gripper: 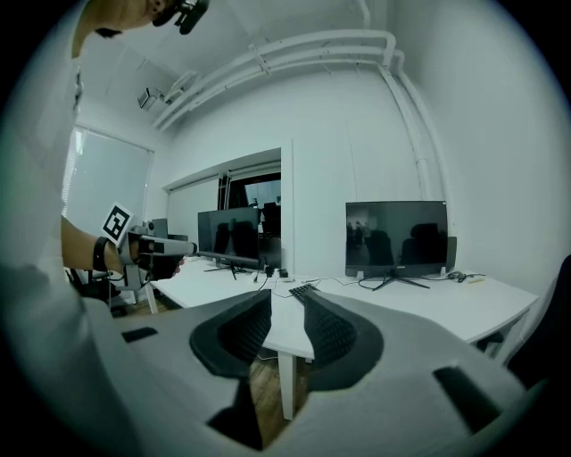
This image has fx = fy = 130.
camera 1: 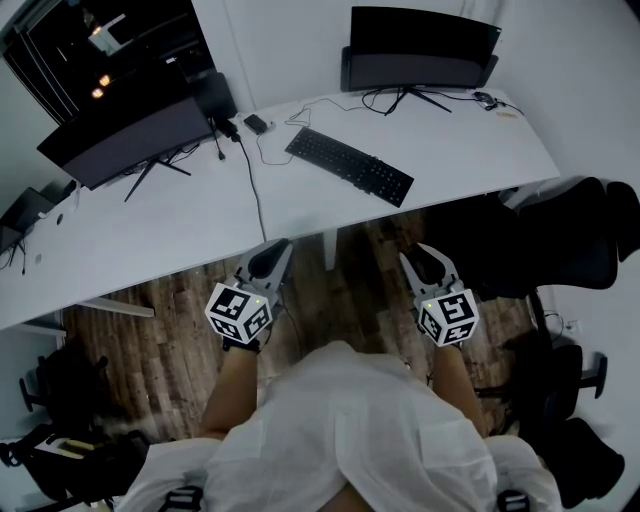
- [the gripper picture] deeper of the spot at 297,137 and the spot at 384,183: spot at 297,137
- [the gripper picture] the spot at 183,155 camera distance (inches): 64
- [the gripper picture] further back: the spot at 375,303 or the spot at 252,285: spot at 252,285
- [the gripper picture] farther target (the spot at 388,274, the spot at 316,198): spot at 316,198
